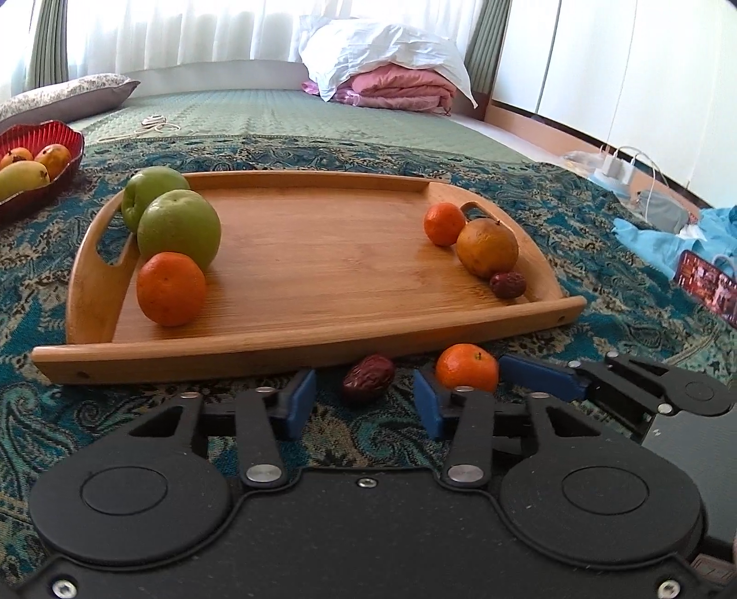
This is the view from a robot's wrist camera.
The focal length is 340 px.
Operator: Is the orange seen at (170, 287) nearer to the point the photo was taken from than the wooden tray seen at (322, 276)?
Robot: Yes.
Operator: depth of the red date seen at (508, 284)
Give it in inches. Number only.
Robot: 9.7
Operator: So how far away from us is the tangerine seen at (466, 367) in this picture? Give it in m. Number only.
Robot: 0.171
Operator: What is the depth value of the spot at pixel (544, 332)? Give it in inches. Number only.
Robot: 9.6
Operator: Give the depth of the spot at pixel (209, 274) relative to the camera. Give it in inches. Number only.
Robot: 8.6
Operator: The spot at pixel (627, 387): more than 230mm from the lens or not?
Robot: No.
